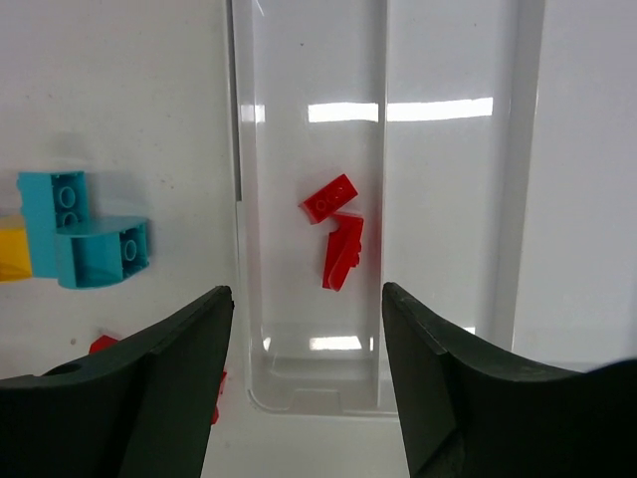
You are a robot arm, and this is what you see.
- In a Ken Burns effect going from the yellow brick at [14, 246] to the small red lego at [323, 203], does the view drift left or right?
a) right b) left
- a) right
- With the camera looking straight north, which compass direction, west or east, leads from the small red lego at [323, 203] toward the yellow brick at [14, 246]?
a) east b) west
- b) west
